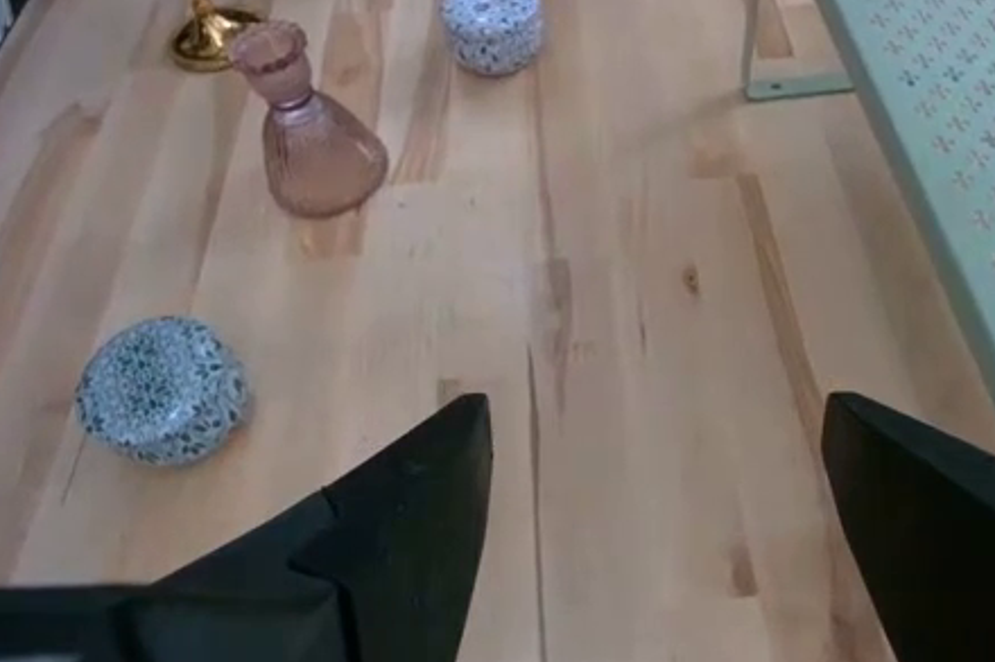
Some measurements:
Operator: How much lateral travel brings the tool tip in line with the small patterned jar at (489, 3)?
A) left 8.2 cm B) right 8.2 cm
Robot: A
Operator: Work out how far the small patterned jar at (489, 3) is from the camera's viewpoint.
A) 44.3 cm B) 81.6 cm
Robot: A
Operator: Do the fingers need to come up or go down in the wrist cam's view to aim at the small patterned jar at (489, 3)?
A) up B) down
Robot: A
